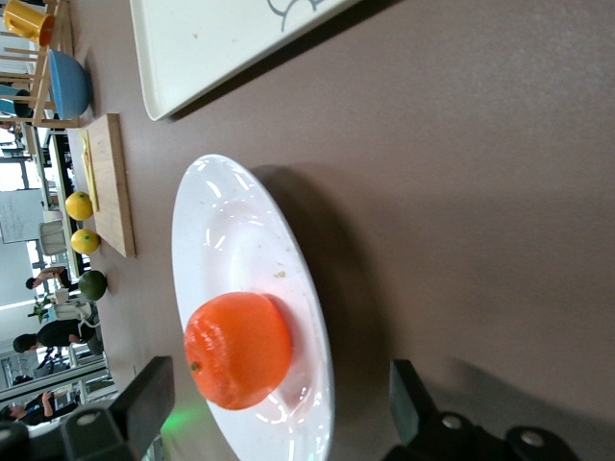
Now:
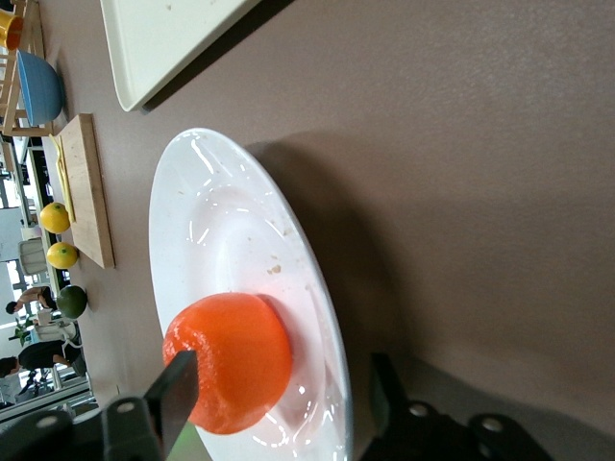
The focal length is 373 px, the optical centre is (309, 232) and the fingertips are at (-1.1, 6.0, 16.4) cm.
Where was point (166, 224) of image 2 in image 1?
[188, 228]
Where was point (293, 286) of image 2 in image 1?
[295, 290]
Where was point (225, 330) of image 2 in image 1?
[237, 324]
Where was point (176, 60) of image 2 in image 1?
[201, 86]
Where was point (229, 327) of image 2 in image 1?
[240, 322]
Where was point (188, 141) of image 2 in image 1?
[210, 164]
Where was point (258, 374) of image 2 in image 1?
[263, 361]
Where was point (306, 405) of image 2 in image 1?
[301, 390]
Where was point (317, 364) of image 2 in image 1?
[311, 356]
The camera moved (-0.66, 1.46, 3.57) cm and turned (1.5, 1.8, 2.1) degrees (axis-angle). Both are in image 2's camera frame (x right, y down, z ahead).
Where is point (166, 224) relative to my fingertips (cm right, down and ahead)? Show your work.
Match in image 1: (188, 228)
Lens distortion: small, but there's too little parallax to triangulate reliably
Depth: about 27.5 cm
Right of the camera = (x - centre x) * depth / focal length = (166 - 309) * 27.5 / 373 = -10.5 cm
Down from the camera = (y - centre y) * depth / focal length = (224 - 232) * 27.5 / 373 = -0.6 cm
Offset = (right, down, depth) - fingertips = (-10.5, -0.6, 27.5) - (-1.1, 6.0, 16.4) = (-9.4, -6.6, 11.1) cm
Would the fingertips close on that exact spot? no
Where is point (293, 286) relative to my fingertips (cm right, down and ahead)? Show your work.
Match in image 1: (295, 290)
Lens distortion: small
With the camera's turn undone = (295, 290) rotated by (-1.5, -1.8, -2.1) degrees = (285, 301)
Shift in y = 301 - 286 = 15 px
Pixels from centre = 301 - 232 = 69 px
Depth = (focal length * move down - pixels from centre * move ahead) / shift = (373 * 1.46 - 69 * 3.57) / 15 = (544.58 - 246.33) / 15 = 298.25 / 15 = 19.9 cm
Right of the camera = (x - centre x) * depth / focal length = (293 - 309) * 19.9 / 373 = -0.9 cm
Down from the camera = (y - centre y) * depth / focal length = (286 - 232) * 19.9 / 373 = 2.9 cm
Offset = (right, down, depth) - fingertips = (-0.9, 2.9, 19.9) - (-1.1, 6.0, 16.4) = (0.2, -3.1, 3.5) cm
Would the fingertips close on that exact spot? no
